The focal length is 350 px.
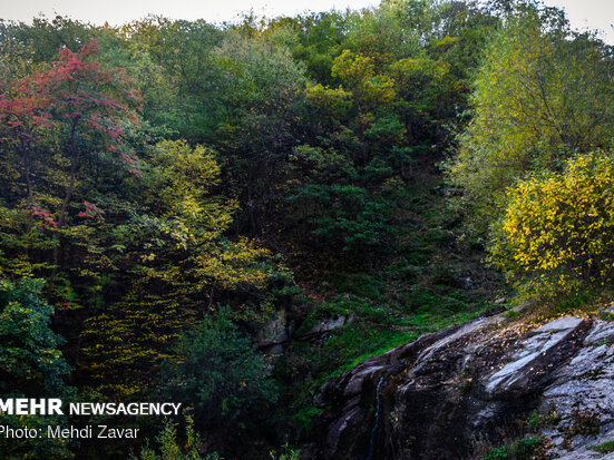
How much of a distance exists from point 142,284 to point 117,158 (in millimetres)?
4420

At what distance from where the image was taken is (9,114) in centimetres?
1025

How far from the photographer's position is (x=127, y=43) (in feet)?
72.2

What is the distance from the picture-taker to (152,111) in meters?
16.5

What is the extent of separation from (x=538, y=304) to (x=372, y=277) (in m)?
8.57

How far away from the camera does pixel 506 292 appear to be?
12334mm

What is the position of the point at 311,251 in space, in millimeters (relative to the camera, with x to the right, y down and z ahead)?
(239, 1054, 17298)

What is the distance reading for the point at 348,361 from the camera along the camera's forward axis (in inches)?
446

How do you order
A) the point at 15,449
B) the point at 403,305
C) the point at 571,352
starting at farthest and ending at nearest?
the point at 403,305
the point at 15,449
the point at 571,352

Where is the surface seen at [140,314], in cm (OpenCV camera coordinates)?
(-546, 279, 1163)

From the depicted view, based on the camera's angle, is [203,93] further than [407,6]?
No

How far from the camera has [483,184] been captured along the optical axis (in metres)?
11.0

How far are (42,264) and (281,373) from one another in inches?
305

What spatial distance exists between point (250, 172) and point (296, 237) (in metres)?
4.11

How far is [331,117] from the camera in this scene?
19.3m

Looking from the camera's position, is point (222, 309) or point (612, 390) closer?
point (612, 390)

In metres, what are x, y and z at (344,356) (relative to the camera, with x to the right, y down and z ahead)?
(1.28, 4.27, 11.63)

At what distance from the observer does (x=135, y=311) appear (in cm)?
1102

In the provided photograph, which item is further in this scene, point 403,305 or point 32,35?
point 32,35

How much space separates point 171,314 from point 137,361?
1.64 m

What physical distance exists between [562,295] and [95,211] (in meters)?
12.4

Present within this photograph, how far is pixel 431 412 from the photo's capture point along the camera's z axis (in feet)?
22.1

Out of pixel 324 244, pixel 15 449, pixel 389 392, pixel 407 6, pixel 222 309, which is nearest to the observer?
pixel 15 449
